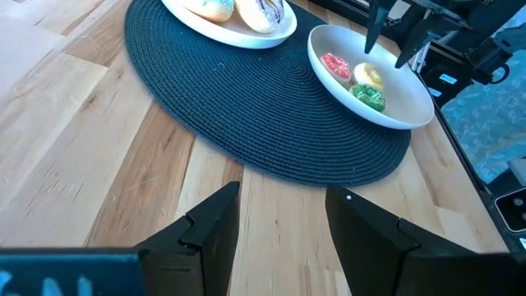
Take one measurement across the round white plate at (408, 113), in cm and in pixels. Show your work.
Actual size ≈ 19.1 cm
Edge pixels: (309, 38), (428, 121)
Size in the image = sqrt((428 - 309)^2 + (121 - 38)^2) = 145 px
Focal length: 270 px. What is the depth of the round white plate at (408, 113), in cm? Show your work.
Distance = focal length * actual size / size in the image = 270 * 19.1 / 145 = 35.6 cm
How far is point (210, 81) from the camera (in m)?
0.27
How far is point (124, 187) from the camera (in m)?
0.18
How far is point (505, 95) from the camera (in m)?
1.94
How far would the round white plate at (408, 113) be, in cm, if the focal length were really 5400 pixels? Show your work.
Distance = focal length * actual size / size in the image = 5400 * 19.1 / 145 = 711.3 cm
